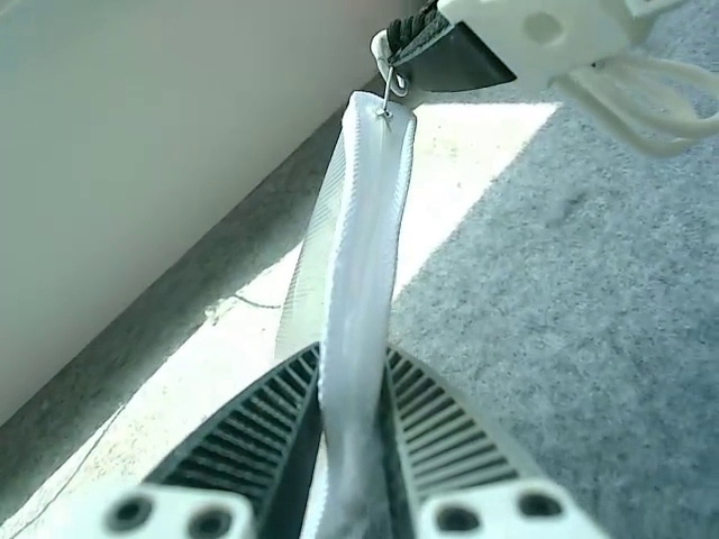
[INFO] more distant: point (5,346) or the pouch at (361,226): point (5,346)
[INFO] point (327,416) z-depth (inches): 5
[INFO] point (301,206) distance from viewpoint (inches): 18
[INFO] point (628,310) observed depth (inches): 10
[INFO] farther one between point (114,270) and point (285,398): point (114,270)
